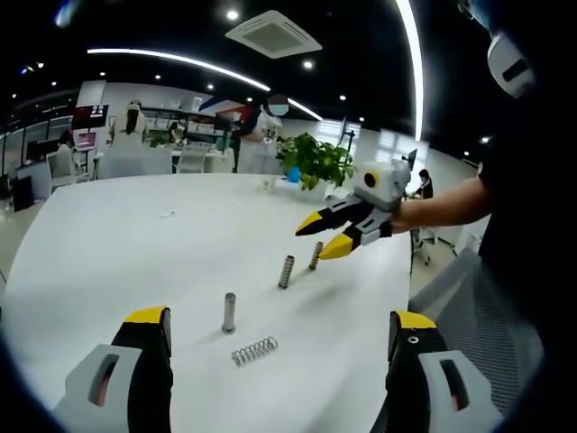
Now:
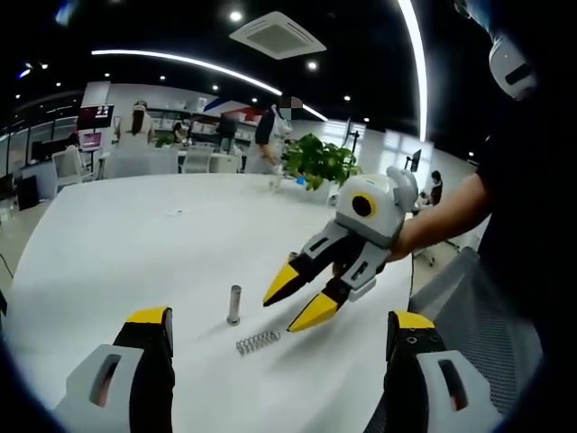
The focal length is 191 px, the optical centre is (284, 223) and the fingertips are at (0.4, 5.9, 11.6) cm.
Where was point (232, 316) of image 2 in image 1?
[227, 324]
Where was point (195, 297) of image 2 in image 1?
[191, 299]
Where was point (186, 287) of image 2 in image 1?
[181, 289]
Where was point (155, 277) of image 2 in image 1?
[149, 279]
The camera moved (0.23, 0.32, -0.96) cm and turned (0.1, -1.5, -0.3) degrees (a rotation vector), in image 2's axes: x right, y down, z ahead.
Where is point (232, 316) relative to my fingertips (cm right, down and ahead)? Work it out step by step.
In image 1: (227, 324)
Lens distortion: too large to triangulate
Depth by eye ≈ 20.2 cm
Right of the camera ≈ -6.2 cm
Down from the camera ≈ 11.0 cm
From the fingertips = (right, down, depth) − fingertips = (-6.2, 11.0, 20.2) − (0.4, 5.9, 11.6) = (-6.6, 5.1, 8.6) cm
Would closing now pinch that exact spot? no
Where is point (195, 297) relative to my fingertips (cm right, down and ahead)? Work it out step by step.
In image 1: (191, 299)
Lens distortion: too large to triangulate
Depth by eye ≈ 22.8 cm
Right of the camera ≈ -12.3 cm
Down from the camera ≈ 10.1 cm
From the fingertips = (right, down, depth) − fingertips = (-12.3, 10.1, 22.8) − (0.4, 5.9, 11.6) = (-12.7, 4.2, 11.2) cm
Would closing now pinch that exact spot? no
